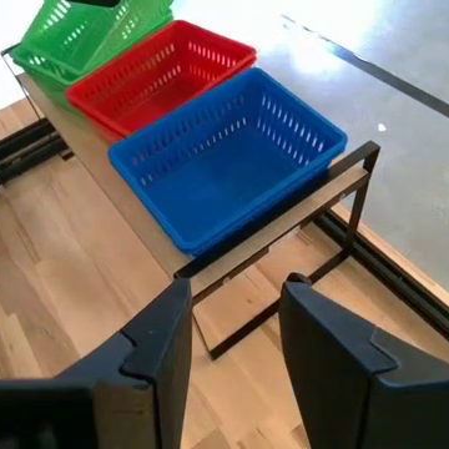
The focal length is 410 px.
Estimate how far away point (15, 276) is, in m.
0.53
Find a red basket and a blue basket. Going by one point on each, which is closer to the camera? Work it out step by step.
Red basket: at (185, 60), depth ≈ 50.4 cm
Blue basket: at (221, 157), depth ≈ 39.2 cm
Depths: 39.2 < 50.4
Closer: blue basket
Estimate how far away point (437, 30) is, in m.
2.09
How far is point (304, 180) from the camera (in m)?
0.31
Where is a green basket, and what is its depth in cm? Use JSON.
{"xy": [80, 35], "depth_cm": 55.0}
